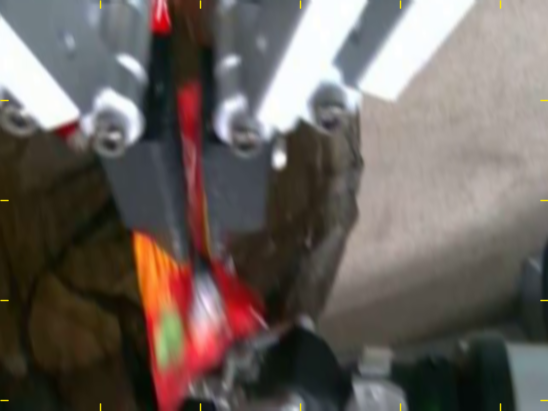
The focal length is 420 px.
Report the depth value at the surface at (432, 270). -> 78.0 centimetres.
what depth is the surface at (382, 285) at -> 76.3 centimetres.
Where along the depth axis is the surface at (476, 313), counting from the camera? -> 87.3 centimetres.
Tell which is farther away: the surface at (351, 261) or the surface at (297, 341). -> The surface at (351, 261).
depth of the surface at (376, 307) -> 78.7 centimetres.
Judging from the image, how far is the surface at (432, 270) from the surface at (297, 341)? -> 58.4 centimetres.
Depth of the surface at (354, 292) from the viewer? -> 74.9 centimetres.
